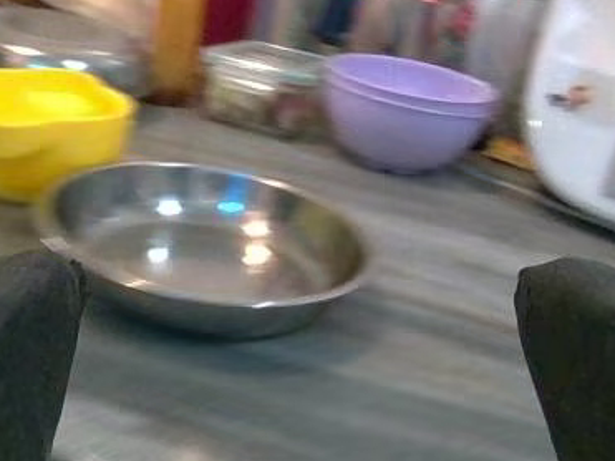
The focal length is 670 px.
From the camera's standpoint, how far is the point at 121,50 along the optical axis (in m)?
0.549

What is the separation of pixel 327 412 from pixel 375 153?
0.340m

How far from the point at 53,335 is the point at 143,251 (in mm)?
258

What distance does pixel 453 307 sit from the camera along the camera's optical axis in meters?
0.366

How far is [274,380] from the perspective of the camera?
273mm

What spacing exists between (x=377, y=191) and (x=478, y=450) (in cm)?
28.3

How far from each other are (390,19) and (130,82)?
0.892 feet

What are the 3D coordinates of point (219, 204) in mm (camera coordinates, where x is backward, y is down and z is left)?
(-380, -15, 50)

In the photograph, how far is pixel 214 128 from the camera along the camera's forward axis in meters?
0.594

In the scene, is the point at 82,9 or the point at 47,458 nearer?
the point at 47,458

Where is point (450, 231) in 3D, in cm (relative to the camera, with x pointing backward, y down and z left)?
(-47.3, 0.0, -9.7)

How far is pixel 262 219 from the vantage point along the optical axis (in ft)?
1.243

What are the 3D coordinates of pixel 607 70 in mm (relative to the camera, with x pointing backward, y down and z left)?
(-563, -129, -240)

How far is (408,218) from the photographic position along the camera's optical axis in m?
0.480

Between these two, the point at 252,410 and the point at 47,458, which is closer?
the point at 47,458

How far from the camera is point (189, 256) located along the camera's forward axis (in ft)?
1.133

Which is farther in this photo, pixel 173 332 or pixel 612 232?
pixel 612 232

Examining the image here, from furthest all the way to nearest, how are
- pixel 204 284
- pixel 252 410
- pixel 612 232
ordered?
1. pixel 612 232
2. pixel 204 284
3. pixel 252 410

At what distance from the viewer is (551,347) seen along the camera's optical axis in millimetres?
95

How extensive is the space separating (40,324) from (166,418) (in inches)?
6.72

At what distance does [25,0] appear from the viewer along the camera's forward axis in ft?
2.059

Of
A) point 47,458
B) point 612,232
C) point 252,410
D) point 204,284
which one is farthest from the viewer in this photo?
point 612,232

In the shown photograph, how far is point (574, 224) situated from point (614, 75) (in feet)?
0.411
